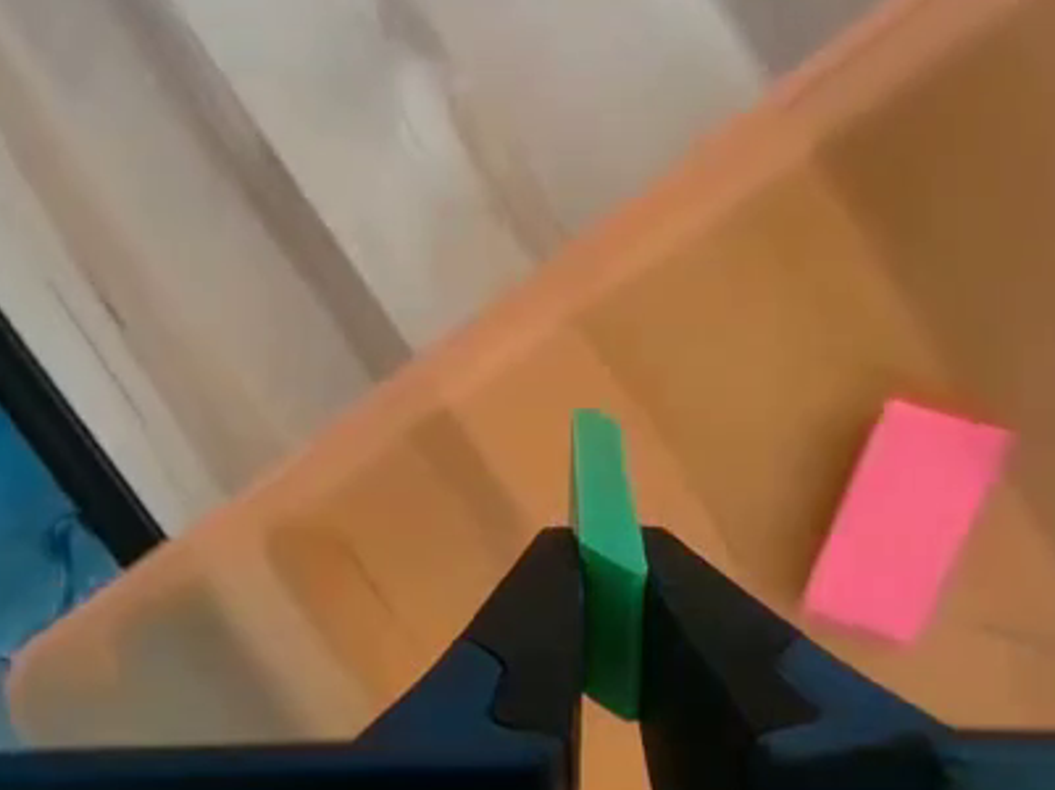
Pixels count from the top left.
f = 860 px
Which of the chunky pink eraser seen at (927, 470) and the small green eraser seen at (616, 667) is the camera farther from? the chunky pink eraser
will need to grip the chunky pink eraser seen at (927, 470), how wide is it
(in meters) about 0.022 meters
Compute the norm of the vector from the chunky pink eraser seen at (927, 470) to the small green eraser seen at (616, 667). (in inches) about 3.5 inches
